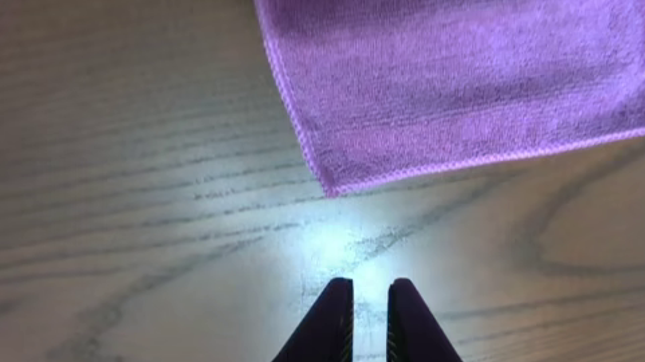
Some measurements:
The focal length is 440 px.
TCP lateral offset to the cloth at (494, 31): 4.9 centimeters right
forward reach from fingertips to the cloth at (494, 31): 9.8 centimeters
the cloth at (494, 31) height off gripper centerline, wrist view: 3.8 centimeters up
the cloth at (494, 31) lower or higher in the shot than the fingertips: higher
